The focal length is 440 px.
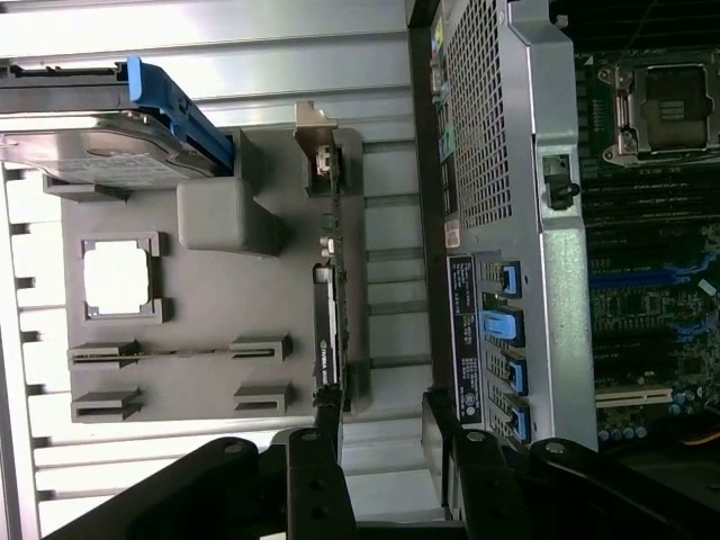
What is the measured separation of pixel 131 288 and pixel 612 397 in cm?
34.0

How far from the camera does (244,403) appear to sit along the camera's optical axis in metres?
0.31

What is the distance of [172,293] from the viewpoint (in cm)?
31.9

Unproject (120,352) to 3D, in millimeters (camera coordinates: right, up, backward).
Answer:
(-162, -53, -300)

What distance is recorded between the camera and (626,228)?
12.18 inches

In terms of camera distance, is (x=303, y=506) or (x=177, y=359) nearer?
(x=303, y=506)

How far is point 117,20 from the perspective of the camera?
1.056ft

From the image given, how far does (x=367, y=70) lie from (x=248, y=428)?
0.28 metres

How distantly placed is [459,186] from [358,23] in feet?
0.51

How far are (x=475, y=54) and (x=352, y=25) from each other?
14.2 centimetres

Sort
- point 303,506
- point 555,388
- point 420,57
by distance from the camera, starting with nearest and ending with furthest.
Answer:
point 303,506, point 555,388, point 420,57

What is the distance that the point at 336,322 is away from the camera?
0.25 meters

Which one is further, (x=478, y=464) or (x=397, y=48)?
(x=397, y=48)

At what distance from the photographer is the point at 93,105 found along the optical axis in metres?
0.17

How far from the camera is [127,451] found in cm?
33.2

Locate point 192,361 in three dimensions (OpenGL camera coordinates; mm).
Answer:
(-120, -63, -320)

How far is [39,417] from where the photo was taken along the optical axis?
0.33 meters

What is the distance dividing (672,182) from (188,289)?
0.35 meters

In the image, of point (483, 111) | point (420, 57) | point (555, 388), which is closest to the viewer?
point (555, 388)

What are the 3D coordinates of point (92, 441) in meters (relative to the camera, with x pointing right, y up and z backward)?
(-0.202, -0.126, -0.332)

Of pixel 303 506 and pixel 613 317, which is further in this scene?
pixel 613 317

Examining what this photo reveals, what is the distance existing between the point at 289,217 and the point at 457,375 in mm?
165

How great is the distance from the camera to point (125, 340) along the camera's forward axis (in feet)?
1.04
